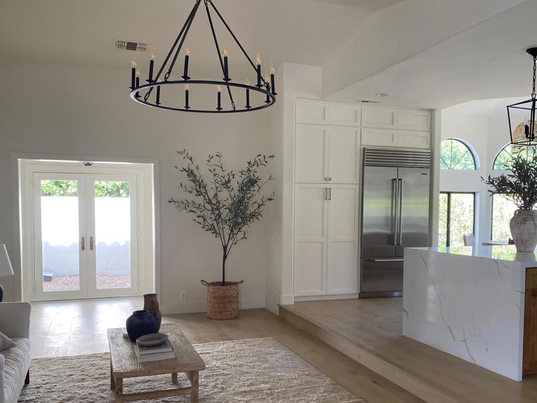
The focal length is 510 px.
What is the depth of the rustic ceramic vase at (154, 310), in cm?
379.6
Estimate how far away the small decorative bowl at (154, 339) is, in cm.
342.1
